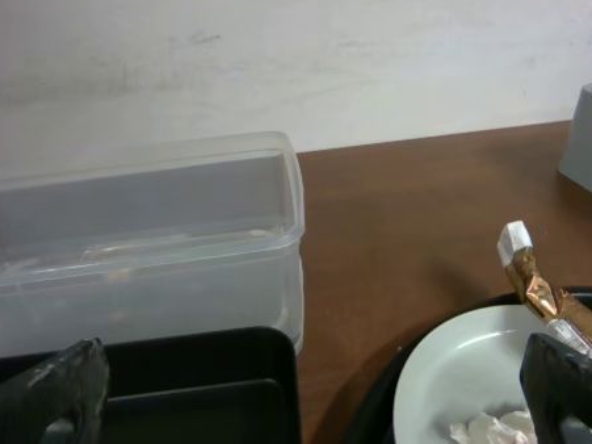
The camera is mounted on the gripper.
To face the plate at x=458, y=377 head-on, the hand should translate 9.1 centimetres right and 14.5 centimetres down.
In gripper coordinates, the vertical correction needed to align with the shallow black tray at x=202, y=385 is 16.5 centimetres down.
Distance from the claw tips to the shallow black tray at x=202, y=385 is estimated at 22.9 centimetres.
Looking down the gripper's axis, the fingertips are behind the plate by 12.7 centimetres.
